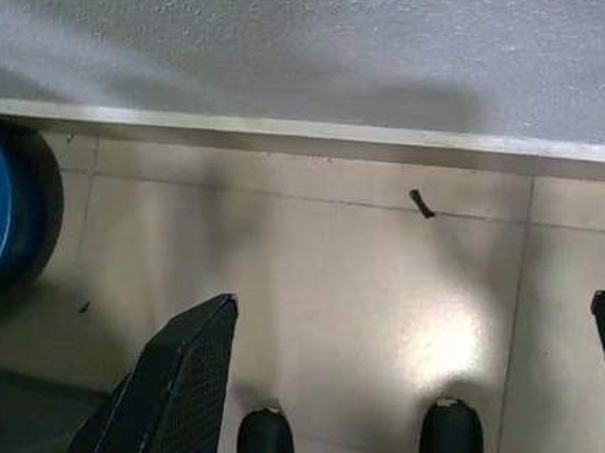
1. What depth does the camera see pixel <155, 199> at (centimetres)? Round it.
Maybe 81 cm.
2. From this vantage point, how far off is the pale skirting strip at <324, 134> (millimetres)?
619 mm or so.
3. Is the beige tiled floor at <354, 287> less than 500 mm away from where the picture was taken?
No.
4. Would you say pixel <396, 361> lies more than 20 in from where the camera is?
Yes.
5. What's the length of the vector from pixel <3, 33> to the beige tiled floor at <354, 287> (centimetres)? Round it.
The distance is about 44 cm.
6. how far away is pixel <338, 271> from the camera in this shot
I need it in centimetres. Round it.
72 cm.
